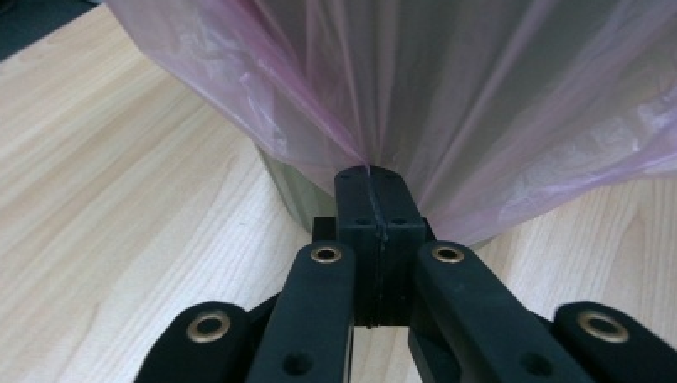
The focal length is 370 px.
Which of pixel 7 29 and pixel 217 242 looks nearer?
pixel 217 242

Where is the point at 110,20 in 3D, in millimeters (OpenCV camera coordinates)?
(-216, -162, 343)

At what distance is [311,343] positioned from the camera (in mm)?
53

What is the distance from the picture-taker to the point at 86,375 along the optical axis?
168 millimetres

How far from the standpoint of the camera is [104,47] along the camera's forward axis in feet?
1.041

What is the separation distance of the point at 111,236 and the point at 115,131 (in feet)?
0.289

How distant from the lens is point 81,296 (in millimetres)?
190

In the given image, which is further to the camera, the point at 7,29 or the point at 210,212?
the point at 7,29

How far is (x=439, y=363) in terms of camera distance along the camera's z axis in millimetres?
72

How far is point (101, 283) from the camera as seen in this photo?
19.4 centimetres

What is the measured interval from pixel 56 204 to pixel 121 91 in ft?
0.344

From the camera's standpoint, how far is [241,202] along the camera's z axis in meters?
0.221

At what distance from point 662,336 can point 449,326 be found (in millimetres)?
179

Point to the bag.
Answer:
(451, 84)

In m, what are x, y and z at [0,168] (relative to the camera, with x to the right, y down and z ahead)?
(-0.226, -0.015, 0.242)

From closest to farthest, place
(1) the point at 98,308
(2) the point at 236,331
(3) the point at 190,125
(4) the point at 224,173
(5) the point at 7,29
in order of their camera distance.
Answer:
(2) the point at 236,331, (1) the point at 98,308, (4) the point at 224,173, (3) the point at 190,125, (5) the point at 7,29

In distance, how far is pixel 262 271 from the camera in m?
0.195

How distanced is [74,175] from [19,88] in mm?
122
